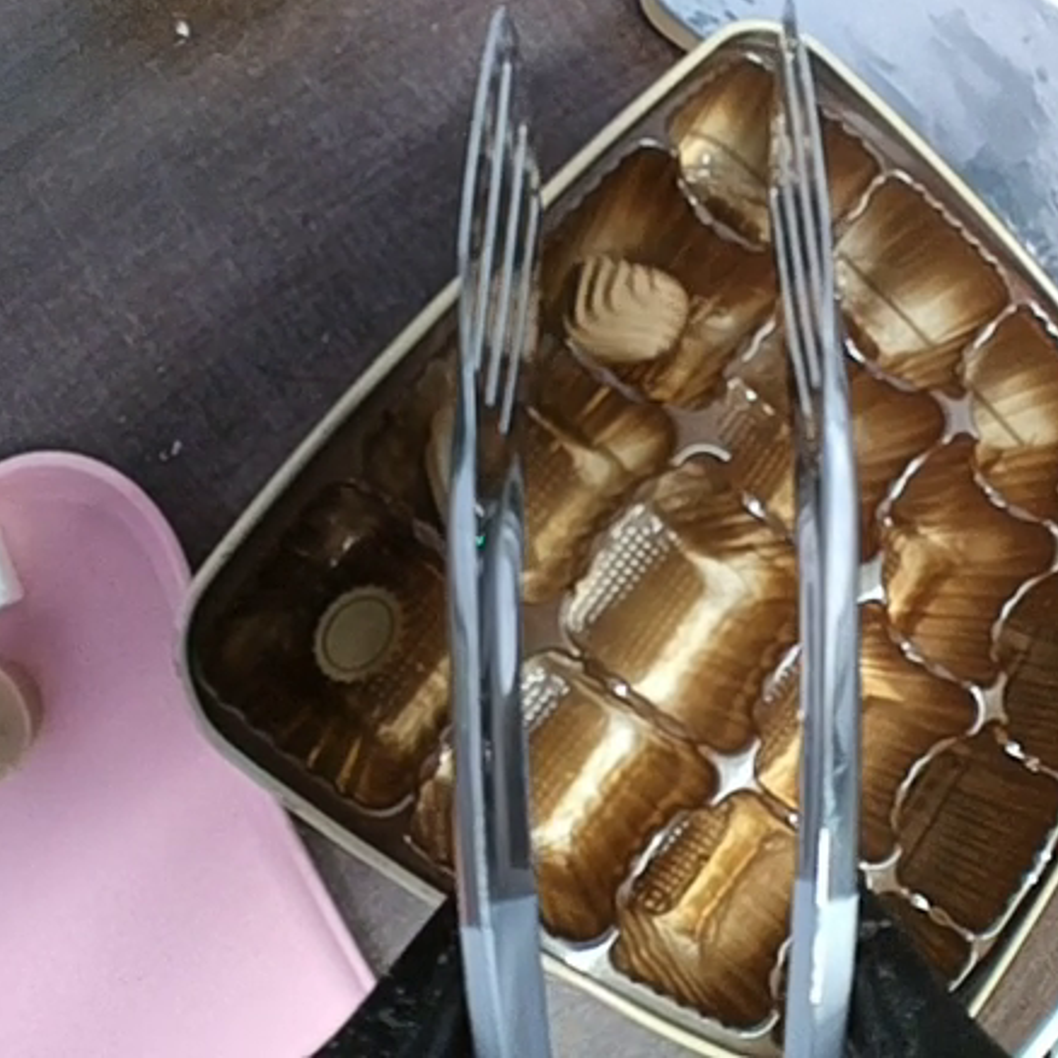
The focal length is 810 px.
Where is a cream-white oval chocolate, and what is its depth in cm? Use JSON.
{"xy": [626, 315], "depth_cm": 15.8}
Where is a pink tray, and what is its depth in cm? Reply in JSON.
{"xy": [112, 902], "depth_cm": 14.2}
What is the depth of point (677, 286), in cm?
16.4
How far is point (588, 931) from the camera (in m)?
0.13
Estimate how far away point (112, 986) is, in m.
0.14
